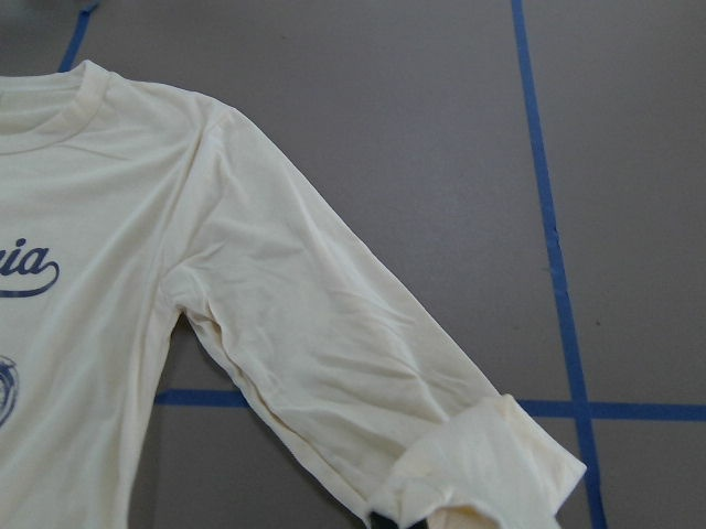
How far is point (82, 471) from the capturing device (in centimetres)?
28.9

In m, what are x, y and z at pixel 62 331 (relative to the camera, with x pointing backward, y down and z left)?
(-0.331, 0.044, 0.190)

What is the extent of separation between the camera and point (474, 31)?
46.6cm

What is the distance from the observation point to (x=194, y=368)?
12.71 inches

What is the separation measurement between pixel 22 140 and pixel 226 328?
0.786 ft

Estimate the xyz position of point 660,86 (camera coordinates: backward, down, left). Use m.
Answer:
(-0.435, -0.151, -0.262)

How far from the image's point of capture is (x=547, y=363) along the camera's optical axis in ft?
1.069

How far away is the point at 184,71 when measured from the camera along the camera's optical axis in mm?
441

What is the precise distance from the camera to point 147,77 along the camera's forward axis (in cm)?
43.7

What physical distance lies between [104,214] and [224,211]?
0.287ft

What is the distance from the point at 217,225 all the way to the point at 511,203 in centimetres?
21.7

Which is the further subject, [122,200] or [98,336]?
[122,200]

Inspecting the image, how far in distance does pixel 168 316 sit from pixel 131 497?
0.109 meters

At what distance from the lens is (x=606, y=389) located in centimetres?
31.8

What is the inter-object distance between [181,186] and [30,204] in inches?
4.35

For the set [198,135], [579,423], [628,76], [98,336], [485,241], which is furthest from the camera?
[628,76]

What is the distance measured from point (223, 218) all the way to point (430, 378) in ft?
0.609

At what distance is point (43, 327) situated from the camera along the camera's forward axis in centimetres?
33.2

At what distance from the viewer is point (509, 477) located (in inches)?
9.68

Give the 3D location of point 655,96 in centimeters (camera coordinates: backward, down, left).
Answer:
(-43.0, -14.1, -25.5)

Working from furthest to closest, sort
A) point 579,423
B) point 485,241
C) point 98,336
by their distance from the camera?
point 485,241 → point 98,336 → point 579,423

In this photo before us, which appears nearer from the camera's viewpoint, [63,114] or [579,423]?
[579,423]

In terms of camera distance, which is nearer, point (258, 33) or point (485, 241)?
point (485, 241)
